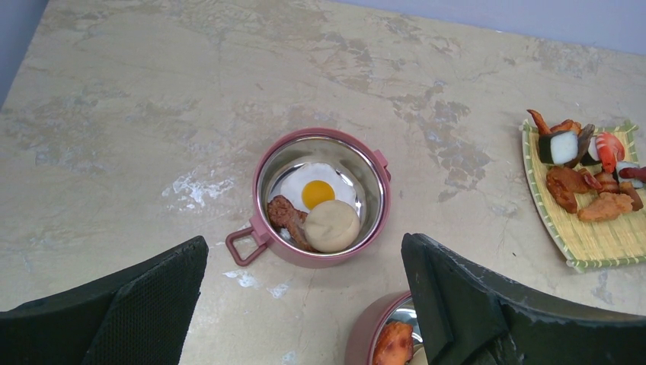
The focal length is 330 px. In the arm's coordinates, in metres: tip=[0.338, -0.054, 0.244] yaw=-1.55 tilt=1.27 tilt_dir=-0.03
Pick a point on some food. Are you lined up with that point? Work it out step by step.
Food: pixel (330, 227)
Going straight down, the gripper lands at: (282, 294)
Error right in the image ≈ 0.042 m
Error up in the image ≈ 0.058 m
Image right, in the arm's axes = (cos(yaw), sin(yaw)) = (cos(-1.55), sin(-1.55)) = (0.021, -1.000)
Image up, in the arm's axes = (-sin(yaw), cos(yaw)) = (1.000, 0.021)
Move = error right · image right + error up · image up = 0.042 · (0.021, -1.000) + 0.058 · (1.000, 0.021) = (0.059, -0.041) m
Goal = tip + move = (0.338, -0.054) + (0.059, -0.041) = (0.397, -0.095) m
Distance to move = √(0.059² + (-0.041)²) = 0.072 m
Lined up (within 0.02 m)? 0.072 ≥ 0.02, so no
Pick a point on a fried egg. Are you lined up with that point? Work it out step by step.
Fried egg: pixel (315, 185)
Going straight down, the gripper lands at: (282, 294)
Error right in the image ≈ 0.031 m
Error up in the image ≈ 0.122 m
Image right, in the arm's axes = (cos(yaw), sin(yaw)) = (cos(-1.55), sin(-1.55)) = (0.021, -1.000)
Image up, in the arm's axes = (-sin(yaw), cos(yaw)) = (1.000, 0.021)
Move = error right · image right + error up · image up = 0.031 · (0.021, -1.000) + 0.122 · (1.000, 0.021) = (0.123, -0.028) m
Goal = tip + move = (0.338, -0.054) + (0.123, -0.028) = (0.461, -0.082) m
Distance to move = √(0.123² + (-0.028)²) = 0.126 m
Lined up (within 0.02 m)? 0.126 ≥ 0.02, so no
